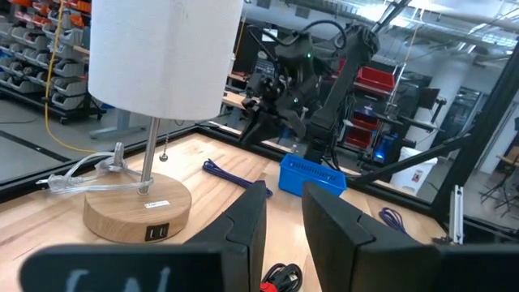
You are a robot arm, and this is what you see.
Q1. Quick one: is the small label @ (160, 203) leftward of the tool tip?
[A] Yes [B] No
A1. A

Q2. The small label @ (160, 203): still ahead of the fingertips after they advance 390 mm in the direction they face?
[A] Yes [B] No
A2. B

